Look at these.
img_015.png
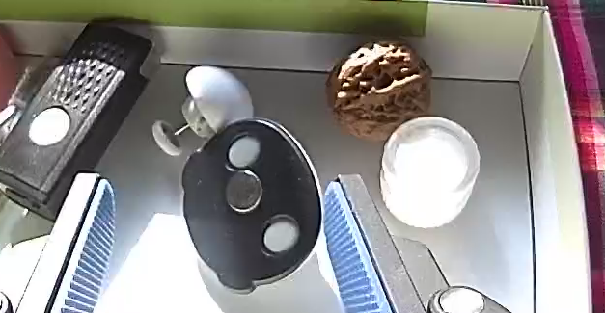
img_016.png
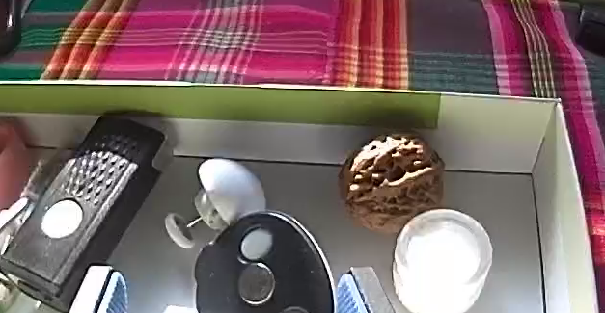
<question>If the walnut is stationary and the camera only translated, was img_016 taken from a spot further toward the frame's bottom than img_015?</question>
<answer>no</answer>
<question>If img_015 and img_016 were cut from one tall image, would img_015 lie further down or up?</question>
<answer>down</answer>
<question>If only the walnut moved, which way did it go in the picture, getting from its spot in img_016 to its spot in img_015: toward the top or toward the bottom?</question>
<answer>toward the top</answer>
